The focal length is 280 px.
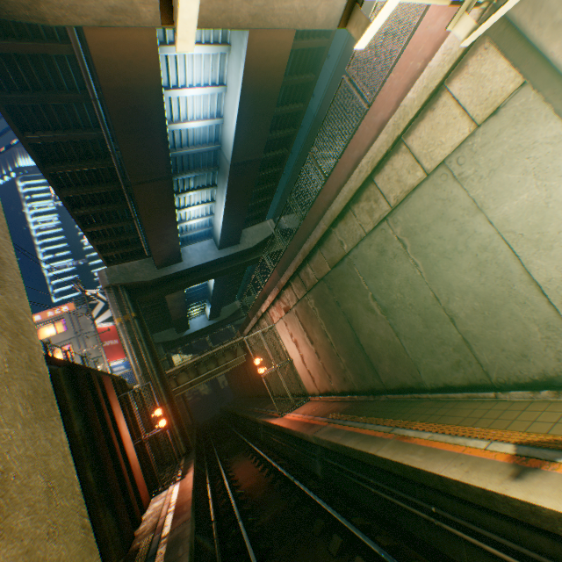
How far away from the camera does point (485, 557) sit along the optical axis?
13.8 ft

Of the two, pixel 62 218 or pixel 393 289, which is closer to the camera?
pixel 393 289

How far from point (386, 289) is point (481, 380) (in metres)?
3.09

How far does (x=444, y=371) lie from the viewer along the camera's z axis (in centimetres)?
737

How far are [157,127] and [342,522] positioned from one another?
15.0 m

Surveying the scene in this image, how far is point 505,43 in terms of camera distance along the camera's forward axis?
400 cm

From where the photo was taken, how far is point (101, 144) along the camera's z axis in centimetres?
1346

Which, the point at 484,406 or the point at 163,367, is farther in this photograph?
the point at 163,367

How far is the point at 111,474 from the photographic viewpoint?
928cm

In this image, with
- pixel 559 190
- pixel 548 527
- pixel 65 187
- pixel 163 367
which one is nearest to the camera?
pixel 548 527

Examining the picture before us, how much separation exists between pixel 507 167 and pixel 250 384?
31.6 meters

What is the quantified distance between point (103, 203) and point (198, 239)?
917cm

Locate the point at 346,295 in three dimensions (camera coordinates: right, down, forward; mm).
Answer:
(2332, 516, 10016)

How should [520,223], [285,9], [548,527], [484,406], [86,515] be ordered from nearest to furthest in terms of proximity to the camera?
[86,515] < [548,527] < [520,223] < [484,406] < [285,9]

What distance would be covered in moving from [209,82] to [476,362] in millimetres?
15116

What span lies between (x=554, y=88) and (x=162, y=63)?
43.2 feet

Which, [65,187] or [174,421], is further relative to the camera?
[174,421]

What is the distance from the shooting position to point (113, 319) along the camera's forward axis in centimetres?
3422

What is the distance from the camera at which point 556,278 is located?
468 centimetres

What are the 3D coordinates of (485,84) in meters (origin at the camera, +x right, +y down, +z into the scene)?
(3.33, -3.20, 4.58)

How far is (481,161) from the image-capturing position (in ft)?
16.5

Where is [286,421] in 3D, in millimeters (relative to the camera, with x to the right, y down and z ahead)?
(288, 7060, 14164)

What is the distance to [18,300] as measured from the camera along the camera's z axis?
10.9 ft
